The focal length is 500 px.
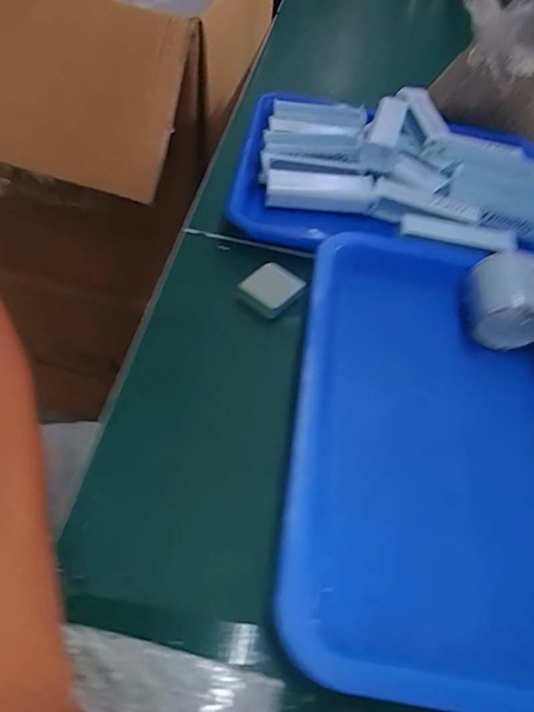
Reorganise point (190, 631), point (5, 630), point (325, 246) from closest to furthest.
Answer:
point (5, 630)
point (190, 631)
point (325, 246)

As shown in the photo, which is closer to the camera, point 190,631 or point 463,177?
point 190,631

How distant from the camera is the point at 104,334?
930 mm

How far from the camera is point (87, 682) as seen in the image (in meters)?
0.24

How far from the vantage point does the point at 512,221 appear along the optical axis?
0.49 metres

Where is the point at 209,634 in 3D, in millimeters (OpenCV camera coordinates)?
(-30, 145, 260)

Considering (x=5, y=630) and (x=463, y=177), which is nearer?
(x=5, y=630)

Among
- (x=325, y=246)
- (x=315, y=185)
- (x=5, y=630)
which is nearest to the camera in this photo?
(x=5, y=630)

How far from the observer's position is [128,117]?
1.663ft

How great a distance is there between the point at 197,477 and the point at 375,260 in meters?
0.24

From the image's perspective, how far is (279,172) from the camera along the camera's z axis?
1.567 feet

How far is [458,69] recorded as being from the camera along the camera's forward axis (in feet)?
2.14

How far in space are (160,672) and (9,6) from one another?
0.60m

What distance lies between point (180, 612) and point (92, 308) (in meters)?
0.74

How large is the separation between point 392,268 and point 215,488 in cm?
24.0

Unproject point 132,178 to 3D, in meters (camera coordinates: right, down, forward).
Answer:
(-0.135, -0.179, 0.504)

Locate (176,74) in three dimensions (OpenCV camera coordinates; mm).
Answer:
(-88, -276, 490)

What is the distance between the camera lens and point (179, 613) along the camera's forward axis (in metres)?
0.27

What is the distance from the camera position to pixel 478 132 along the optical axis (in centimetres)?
56.8

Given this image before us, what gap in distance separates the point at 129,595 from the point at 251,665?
7.3cm

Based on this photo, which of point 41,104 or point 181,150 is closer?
point 41,104

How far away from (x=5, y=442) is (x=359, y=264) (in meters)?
0.30

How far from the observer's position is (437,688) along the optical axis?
23.3 cm
